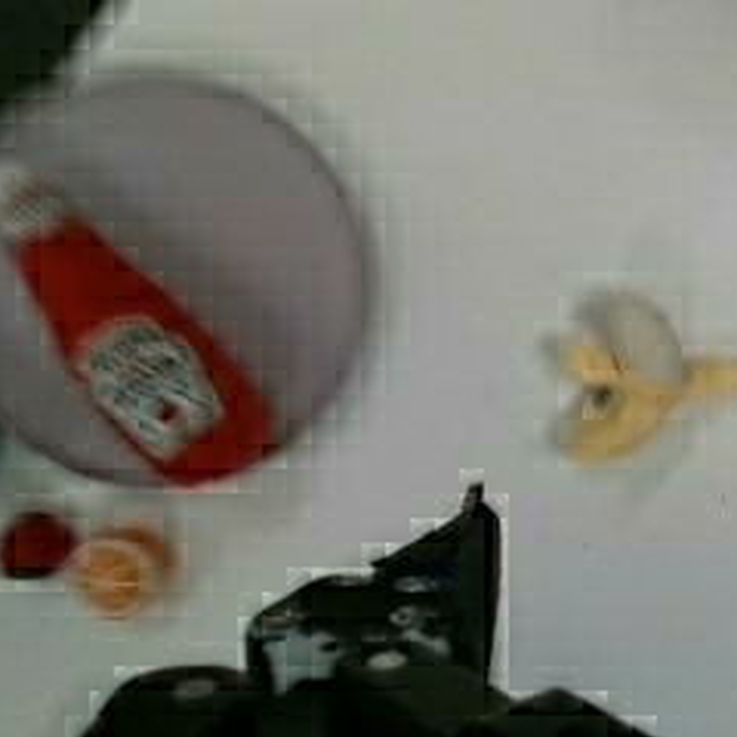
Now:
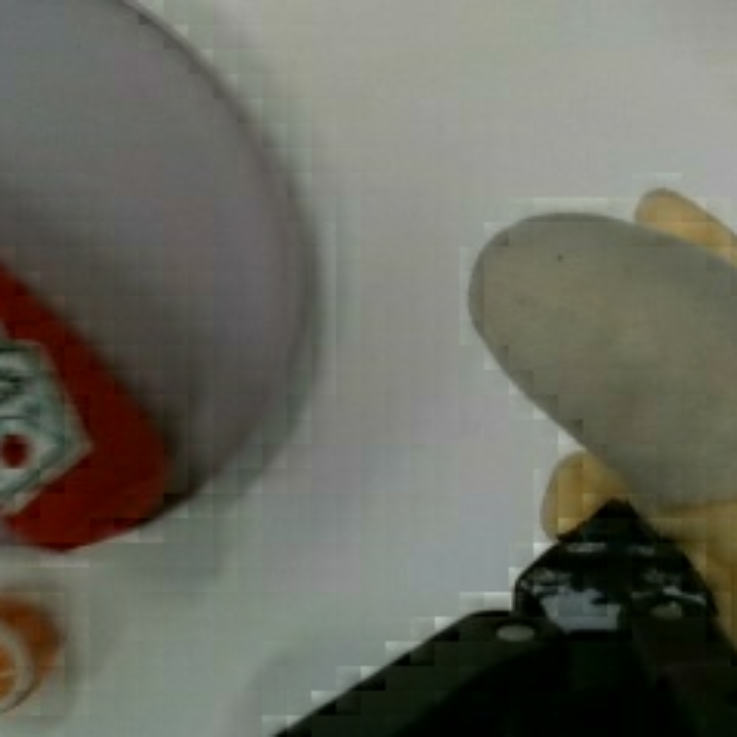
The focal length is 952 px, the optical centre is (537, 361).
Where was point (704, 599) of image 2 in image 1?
on the gripper
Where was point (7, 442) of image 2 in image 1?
[162, 407]
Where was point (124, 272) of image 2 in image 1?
[229, 292]
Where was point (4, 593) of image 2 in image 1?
[134, 525]
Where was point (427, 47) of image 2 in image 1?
[446, 131]
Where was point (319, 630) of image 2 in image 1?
[364, 553]
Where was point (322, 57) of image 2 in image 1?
[370, 137]
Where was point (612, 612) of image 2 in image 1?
on the gripper
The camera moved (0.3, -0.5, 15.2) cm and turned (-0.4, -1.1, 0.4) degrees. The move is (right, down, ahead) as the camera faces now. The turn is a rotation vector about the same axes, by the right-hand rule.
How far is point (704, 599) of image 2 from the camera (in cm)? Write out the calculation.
Same point in image 1: it moves with the camera, so can't triangulate
Depth by eye ≈ 12.0 cm
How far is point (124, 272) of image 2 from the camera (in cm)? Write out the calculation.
Same point in image 1: (229, 292)
Lens distortion: small
With the camera's turn undone = (229, 292) rotated by (0.4, 1.1, -0.4) degrees = (248, 288)
Disparity in x = 248 − 124 = 124 px
Pixels from centre = 248 − 537 = -289 px
Depth = (focal length × move right − pixels from centre × move ahead) / disparity = (952 × 0.3 − (-289) × 15.2) / 124 = (285.6 − (-4392.8)) / 124 = 4678.4 / 124 = 37.7 cm
